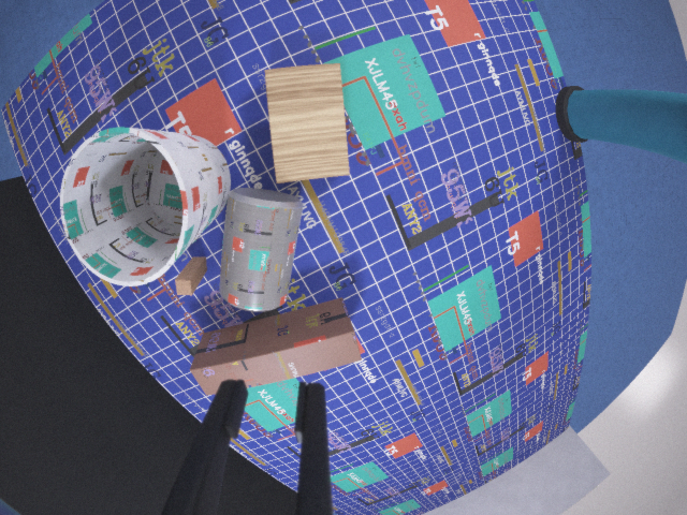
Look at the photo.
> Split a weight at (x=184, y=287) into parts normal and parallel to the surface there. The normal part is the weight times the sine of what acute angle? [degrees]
89°
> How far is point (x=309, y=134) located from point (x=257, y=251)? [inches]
4.6 inches
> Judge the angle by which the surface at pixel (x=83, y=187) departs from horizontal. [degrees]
90°
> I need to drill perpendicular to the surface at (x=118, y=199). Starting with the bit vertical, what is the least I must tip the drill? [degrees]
90°
